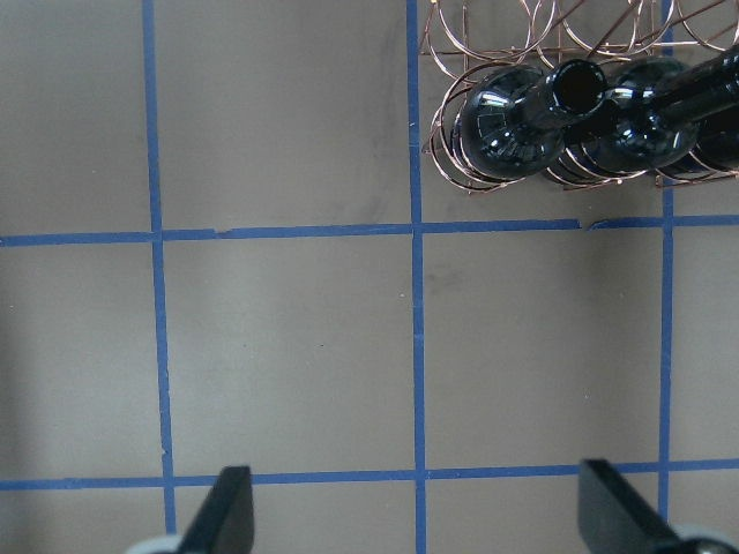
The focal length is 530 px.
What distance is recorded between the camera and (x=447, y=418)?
1.696 feet

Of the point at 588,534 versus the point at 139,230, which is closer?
the point at 588,534

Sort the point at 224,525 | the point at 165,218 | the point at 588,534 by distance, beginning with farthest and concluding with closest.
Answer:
the point at 165,218, the point at 588,534, the point at 224,525

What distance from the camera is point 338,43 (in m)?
0.491

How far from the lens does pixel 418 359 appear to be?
513mm

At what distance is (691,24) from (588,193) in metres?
0.182

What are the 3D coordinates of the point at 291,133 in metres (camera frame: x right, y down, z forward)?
(-0.079, -0.131, 0.496)

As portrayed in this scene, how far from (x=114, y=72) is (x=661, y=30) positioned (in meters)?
0.507

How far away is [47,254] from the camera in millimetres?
503

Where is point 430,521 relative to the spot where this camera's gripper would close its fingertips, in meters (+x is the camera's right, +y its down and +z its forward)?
(0.042, 0.184, 0.365)

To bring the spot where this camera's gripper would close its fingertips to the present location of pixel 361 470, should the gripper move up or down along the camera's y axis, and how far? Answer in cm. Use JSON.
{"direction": "down", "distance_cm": 13.2}

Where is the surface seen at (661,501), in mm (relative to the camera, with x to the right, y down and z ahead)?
(281, 225, 524)

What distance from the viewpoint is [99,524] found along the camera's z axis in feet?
1.715

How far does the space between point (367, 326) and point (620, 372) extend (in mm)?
248

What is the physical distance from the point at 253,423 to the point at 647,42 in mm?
515

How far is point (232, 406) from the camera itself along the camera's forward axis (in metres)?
0.515

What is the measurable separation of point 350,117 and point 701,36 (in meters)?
0.335

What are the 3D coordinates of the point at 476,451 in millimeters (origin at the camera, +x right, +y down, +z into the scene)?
(97, 174, 520)

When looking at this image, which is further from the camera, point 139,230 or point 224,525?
point 139,230

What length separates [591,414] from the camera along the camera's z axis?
518 mm

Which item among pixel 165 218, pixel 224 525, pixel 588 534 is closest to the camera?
pixel 224 525

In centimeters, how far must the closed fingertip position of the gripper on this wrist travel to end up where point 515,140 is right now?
22.7

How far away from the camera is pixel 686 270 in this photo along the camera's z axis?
1.666ft

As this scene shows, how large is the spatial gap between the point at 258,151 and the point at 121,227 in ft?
0.483

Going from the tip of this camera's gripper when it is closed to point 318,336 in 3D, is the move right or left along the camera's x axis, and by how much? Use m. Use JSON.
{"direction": "left", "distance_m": 0.066}

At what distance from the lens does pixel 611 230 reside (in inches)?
19.87

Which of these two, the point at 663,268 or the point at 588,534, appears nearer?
the point at 588,534
